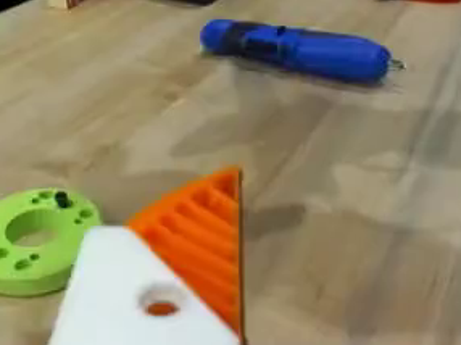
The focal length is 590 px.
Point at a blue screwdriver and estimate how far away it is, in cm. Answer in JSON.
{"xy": [337, 55], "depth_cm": 59.4}
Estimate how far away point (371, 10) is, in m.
0.80
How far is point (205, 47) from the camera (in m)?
0.66
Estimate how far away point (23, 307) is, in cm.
35.8
